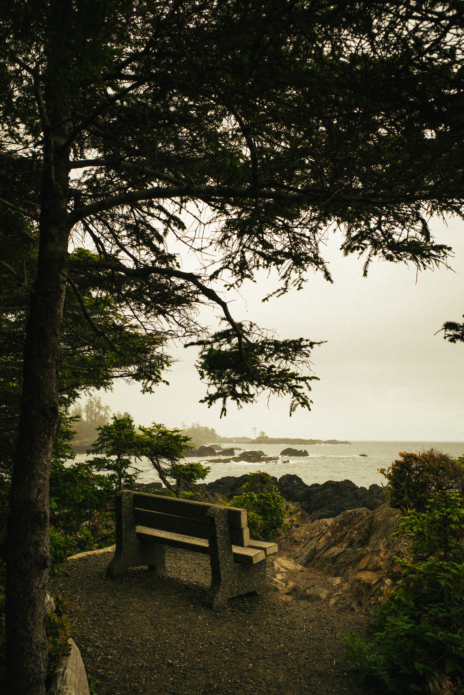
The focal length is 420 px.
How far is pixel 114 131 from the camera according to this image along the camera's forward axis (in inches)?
150

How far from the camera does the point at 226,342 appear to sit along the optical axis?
458cm

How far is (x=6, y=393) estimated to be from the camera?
6.57 metres

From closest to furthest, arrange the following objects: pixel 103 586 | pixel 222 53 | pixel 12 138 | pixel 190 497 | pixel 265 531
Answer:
1. pixel 222 53
2. pixel 12 138
3. pixel 103 586
4. pixel 265 531
5. pixel 190 497

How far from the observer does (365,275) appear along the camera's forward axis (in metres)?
4.14

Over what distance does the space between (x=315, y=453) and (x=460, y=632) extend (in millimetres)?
68338

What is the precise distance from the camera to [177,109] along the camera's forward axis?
3.45 m

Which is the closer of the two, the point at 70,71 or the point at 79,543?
the point at 70,71

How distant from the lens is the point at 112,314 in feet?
24.4

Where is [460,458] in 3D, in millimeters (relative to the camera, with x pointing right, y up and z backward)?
(4124, -2026, -7561)

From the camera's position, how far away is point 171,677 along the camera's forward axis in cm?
342

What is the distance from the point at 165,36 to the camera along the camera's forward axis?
315 cm

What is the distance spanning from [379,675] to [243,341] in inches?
124

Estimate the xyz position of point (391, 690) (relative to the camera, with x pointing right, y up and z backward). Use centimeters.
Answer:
(125, -269, -315)

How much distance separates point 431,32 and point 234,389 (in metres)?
3.30

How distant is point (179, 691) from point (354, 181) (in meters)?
4.17

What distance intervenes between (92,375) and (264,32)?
230 inches

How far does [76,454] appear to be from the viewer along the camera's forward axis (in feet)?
27.1

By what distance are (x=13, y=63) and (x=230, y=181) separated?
161 centimetres

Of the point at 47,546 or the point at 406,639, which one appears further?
the point at 406,639

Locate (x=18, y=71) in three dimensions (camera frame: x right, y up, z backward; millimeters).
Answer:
(-1543, 1983, -3146)

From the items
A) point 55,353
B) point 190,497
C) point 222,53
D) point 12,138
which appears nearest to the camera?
point 222,53

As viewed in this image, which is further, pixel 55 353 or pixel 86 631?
pixel 86 631
